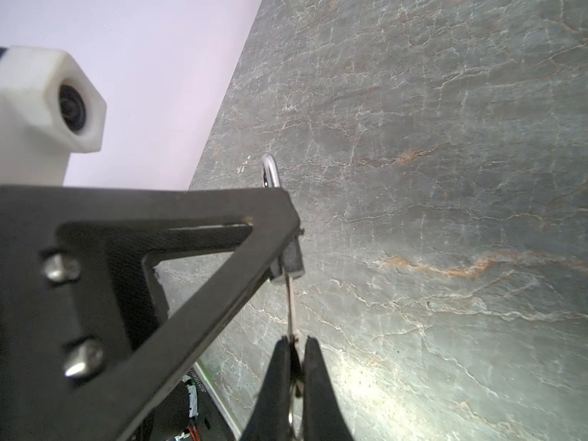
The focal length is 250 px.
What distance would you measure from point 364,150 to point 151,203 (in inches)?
9.99

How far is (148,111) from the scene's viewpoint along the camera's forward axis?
0.482 m

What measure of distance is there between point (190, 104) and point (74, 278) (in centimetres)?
55.6

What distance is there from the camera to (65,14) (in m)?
0.372

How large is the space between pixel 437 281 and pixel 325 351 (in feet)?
0.421

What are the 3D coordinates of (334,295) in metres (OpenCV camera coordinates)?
(0.044, 0.075, 0.268)

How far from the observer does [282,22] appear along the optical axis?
0.446 meters

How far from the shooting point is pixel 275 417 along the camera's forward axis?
2.44 inches

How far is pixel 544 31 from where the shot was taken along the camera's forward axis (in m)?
0.202

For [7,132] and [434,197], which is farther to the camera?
[434,197]

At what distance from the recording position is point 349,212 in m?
0.278

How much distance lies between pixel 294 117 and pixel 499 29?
239 millimetres

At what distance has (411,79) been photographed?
0.871ft

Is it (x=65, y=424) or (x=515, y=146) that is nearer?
(x=65, y=424)

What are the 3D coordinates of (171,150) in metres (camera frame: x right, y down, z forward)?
(-0.263, -0.142, 0.529)

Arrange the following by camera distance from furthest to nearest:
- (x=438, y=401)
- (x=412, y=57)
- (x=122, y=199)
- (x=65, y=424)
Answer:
(x=412, y=57)
(x=438, y=401)
(x=122, y=199)
(x=65, y=424)

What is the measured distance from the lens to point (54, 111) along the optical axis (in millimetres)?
95

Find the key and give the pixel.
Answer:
(291,301)
